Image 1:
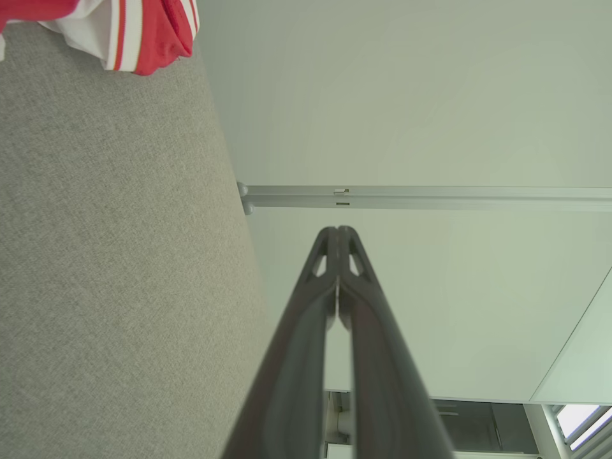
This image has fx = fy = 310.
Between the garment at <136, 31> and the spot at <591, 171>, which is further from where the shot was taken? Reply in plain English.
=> The spot at <591, 171> lies farther out.
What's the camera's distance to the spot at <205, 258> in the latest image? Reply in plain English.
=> Roughly 13.0 inches from the viewpoint.
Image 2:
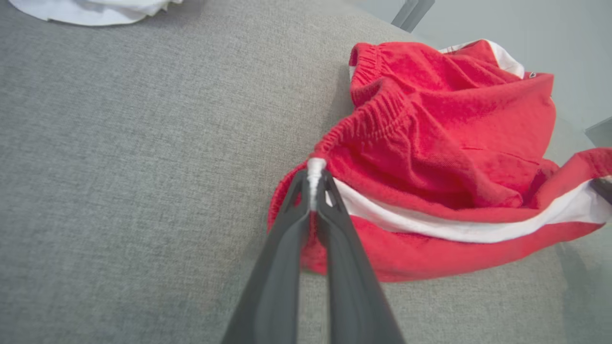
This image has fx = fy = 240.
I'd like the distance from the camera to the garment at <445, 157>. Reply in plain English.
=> It's 5.5 inches away.
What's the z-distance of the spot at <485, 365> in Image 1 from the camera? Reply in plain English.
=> The spot at <485, 365> in Image 1 sits about 40.3 inches away.
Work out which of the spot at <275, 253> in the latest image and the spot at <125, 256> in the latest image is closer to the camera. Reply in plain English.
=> The spot at <275, 253> in the latest image is the nearer one.
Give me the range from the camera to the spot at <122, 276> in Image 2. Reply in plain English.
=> 3.7 inches, roughly.
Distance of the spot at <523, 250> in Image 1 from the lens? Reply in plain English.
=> Around 29.4 inches.
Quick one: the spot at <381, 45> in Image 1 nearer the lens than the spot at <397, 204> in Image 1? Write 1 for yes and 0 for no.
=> 1
